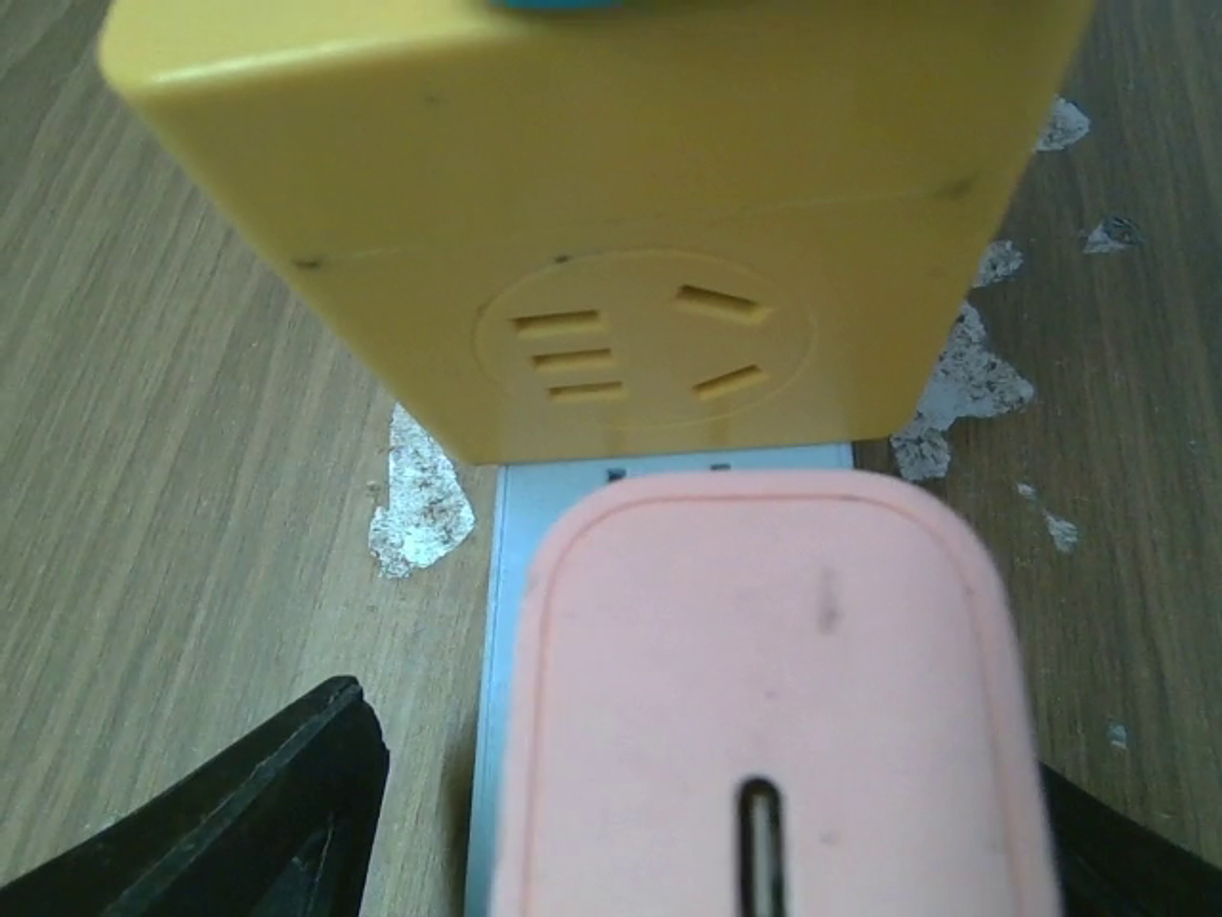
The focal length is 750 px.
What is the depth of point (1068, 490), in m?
0.109
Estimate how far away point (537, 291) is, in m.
0.061
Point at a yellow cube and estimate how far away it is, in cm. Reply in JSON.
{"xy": [663, 224], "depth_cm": 5.4}
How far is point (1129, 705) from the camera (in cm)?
9.7
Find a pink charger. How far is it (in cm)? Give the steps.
Pixel: (770, 721)
Edge pixels: (514, 694), (1024, 694)
Apparent size = 1024 - 514 = 510 px
Physical size ≈ 2.7 cm
Distance from the camera = focal length · physical size / apparent size = 750 · 2.7 / 510 = 4.0 cm
